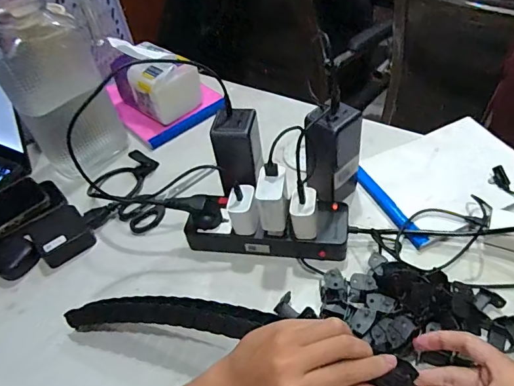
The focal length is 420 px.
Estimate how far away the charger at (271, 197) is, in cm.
48.2
